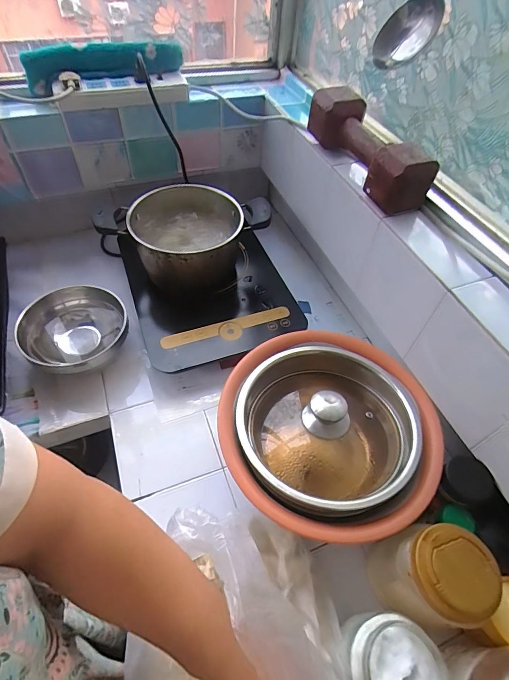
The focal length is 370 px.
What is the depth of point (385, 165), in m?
0.519
